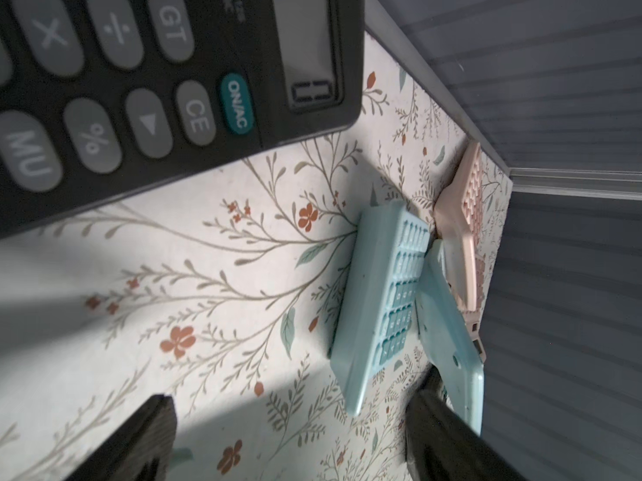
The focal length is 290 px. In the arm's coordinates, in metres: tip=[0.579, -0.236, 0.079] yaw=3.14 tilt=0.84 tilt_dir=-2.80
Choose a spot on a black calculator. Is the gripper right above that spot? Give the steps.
Black calculator: pixel (98, 85)
Where the gripper would land: (200, 342)
Error right in the picture ≈ -0.035 m
Error up in the picture ≈ 0.091 m
Picture right, in the arm's axes = (cos(yaw), sin(yaw)) = (cos(3.14), sin(3.14)) = (-1.000, 0.002)
Picture up, in the arm's axes = (-sin(yaw), cos(yaw)) = (-0.002, -1.000)
Move = error right * picture right + error up * picture up = -0.035 * (-1.000, 0.002) + 0.091 * (-0.002, -1.000) = (0.035, -0.091) m
New position = tip + move = (0.579, -0.236) + (0.035, -0.091) = (0.614, -0.327) m
Distance to move = sqrt(0.035^2 + (-0.091)^2) = 0.097 m
Lined up (within 0.02 m)? 0.097 >= 0.02, so no
